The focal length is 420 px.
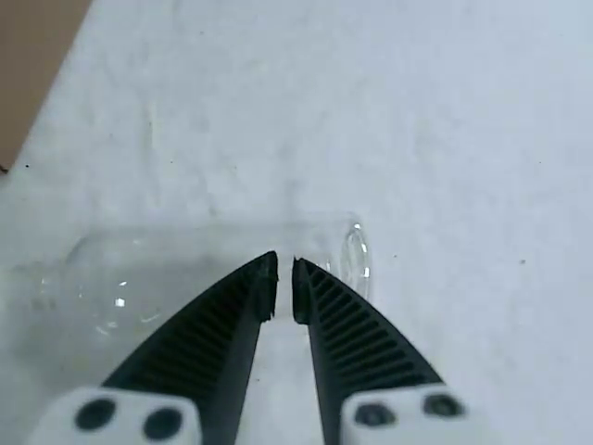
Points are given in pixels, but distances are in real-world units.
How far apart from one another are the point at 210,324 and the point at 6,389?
0.109 m

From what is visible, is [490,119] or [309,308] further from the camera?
[490,119]

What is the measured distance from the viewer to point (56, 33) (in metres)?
0.198

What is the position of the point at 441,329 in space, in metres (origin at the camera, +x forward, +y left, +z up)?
(0.185, -0.061, -0.047)

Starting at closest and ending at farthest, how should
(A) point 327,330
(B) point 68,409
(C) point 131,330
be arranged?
(B) point 68,409 → (A) point 327,330 → (C) point 131,330

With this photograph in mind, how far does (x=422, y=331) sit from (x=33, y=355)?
0.158 m

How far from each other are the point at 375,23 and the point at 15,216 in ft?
0.681

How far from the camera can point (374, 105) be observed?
0.221 meters

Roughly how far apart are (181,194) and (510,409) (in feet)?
0.561

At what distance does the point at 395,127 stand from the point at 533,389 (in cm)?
13.8

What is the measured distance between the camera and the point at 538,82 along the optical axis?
243 millimetres

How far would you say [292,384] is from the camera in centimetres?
17.2

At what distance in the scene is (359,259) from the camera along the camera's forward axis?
0.192 m

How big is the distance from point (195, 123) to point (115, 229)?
0.205ft

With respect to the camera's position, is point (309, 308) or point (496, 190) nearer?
point (309, 308)

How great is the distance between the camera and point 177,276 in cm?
17.9

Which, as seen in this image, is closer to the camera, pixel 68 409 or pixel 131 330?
pixel 68 409

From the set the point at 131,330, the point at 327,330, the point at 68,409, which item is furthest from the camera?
the point at 131,330

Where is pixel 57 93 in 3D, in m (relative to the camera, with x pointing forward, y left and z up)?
(0.198, 0.117, 0.061)

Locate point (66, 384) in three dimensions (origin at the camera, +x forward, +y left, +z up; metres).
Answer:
(0.160, 0.091, -0.062)

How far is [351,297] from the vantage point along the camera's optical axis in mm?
118

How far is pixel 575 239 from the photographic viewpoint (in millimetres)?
210

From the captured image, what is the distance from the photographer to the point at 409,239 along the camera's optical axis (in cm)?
19.7
